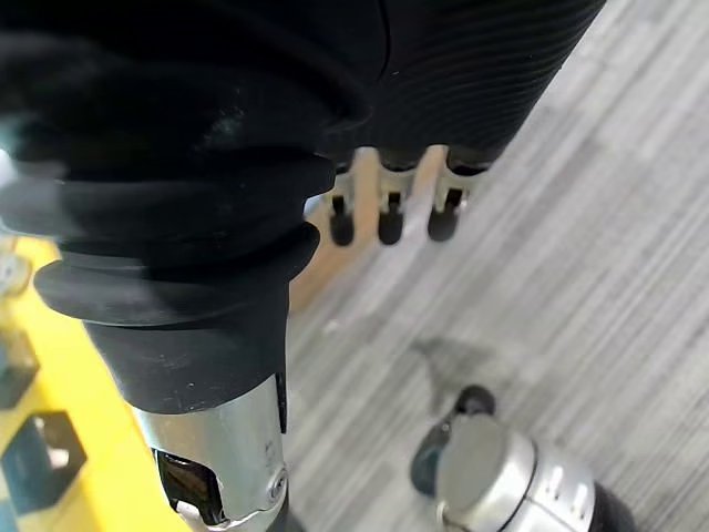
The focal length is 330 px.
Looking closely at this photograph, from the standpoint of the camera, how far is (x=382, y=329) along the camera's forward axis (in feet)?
2.007

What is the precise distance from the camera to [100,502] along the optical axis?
1.608 ft

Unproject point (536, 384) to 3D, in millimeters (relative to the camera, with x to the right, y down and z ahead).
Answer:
(294, 159, 516)

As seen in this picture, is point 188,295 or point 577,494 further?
point 577,494

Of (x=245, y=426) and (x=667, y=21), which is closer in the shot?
(x=245, y=426)

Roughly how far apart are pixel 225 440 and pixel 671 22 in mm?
857

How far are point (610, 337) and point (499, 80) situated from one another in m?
0.572

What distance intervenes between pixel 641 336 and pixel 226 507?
1.983ft

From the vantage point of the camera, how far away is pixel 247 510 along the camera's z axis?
0.304ft

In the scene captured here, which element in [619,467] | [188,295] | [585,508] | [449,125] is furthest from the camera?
[619,467]

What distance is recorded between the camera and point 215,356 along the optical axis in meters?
0.071

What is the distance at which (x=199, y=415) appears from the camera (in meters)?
0.077

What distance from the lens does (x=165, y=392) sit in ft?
0.238

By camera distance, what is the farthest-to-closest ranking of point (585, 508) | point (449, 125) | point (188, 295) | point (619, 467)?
point (619, 467) > point (585, 508) > point (449, 125) > point (188, 295)

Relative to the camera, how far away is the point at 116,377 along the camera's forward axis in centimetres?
7.3

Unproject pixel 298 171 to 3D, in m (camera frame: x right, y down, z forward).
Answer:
(-0.009, -0.020, 0.061)

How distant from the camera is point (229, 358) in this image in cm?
7.3

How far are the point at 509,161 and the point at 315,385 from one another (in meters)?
0.537

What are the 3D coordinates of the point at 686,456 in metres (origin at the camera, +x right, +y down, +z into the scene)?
(0.462, 0.238, 0.443)

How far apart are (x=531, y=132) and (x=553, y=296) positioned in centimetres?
28.7

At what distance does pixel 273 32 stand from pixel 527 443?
0.888 feet

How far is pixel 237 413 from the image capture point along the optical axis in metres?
0.080
